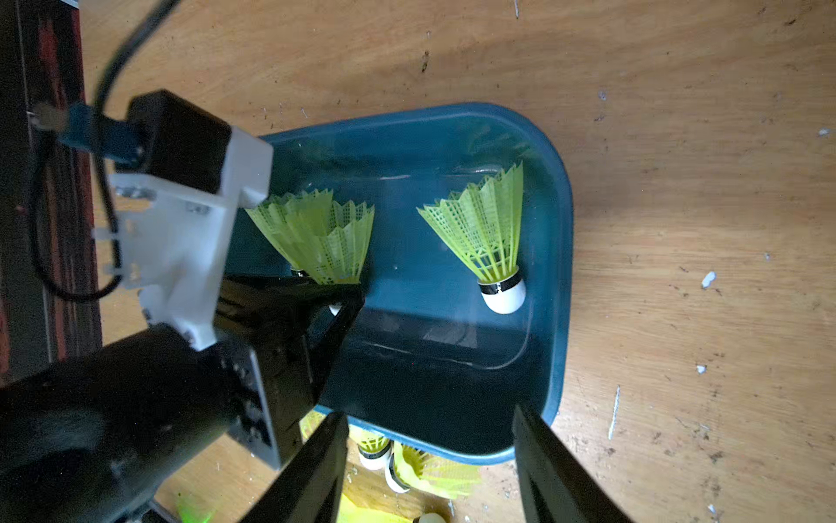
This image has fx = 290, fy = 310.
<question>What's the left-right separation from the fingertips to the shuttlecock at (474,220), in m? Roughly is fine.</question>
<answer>It's 0.03 meters to the right.</answer>
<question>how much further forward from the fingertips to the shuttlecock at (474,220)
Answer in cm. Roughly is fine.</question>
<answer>8 centimeters from the fingertips.</answer>
